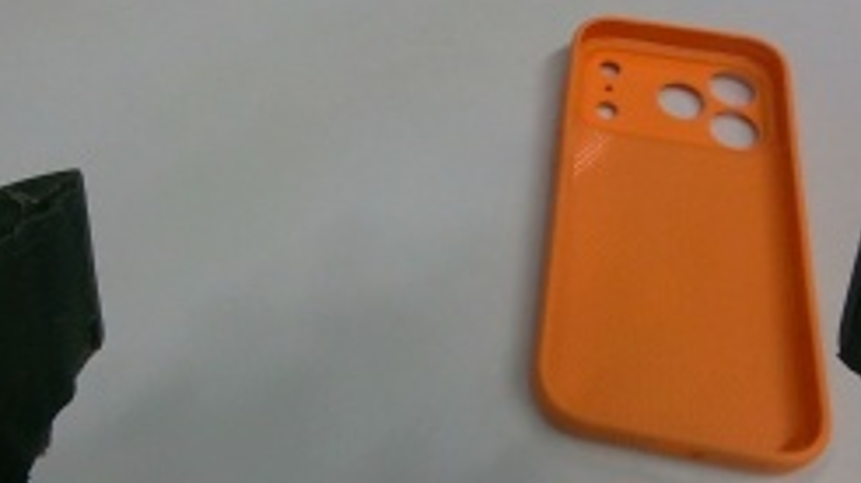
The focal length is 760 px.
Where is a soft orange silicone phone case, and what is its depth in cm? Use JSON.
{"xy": [680, 341], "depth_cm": 21.3}
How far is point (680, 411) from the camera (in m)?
0.200
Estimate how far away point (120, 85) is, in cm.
27.4
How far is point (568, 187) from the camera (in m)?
0.244
